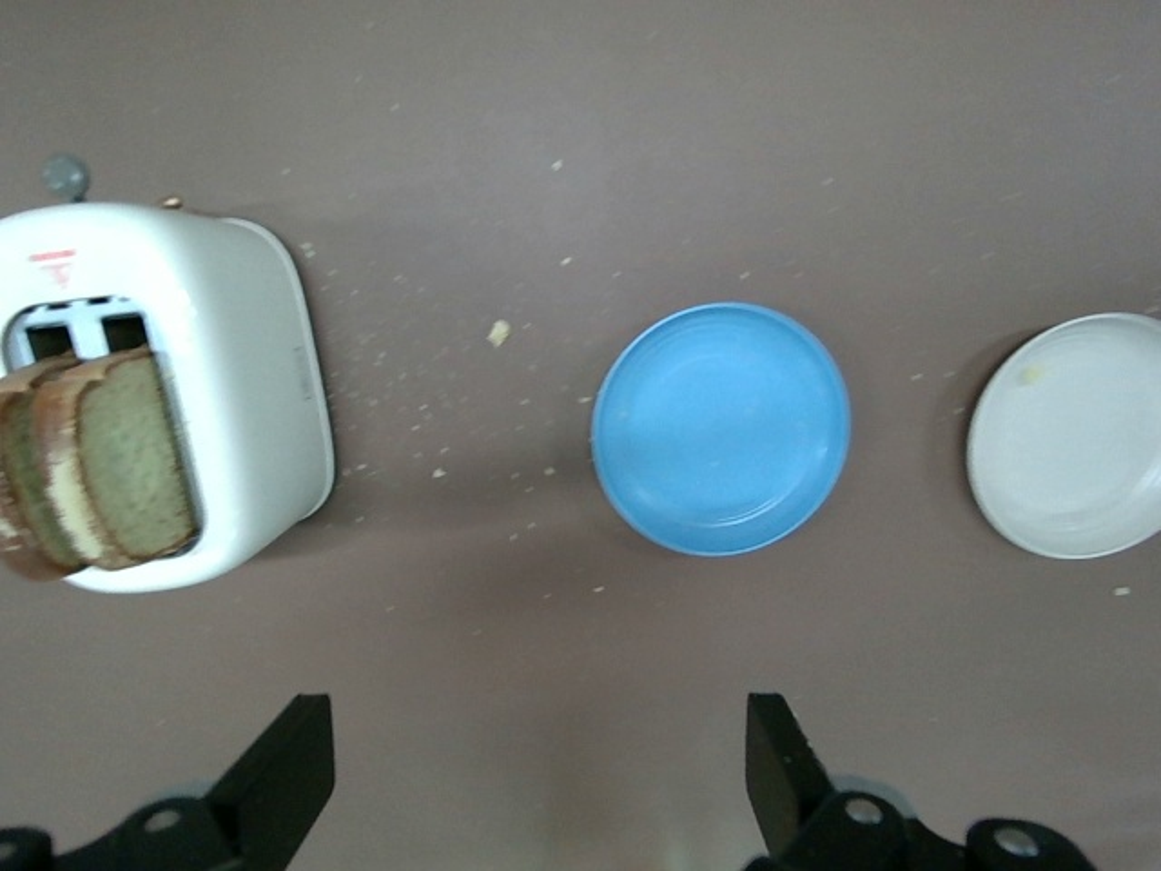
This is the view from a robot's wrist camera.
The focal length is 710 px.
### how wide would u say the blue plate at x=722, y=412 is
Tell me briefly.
19.8 centimetres or so.

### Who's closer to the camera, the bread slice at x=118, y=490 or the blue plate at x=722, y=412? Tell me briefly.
The bread slice.

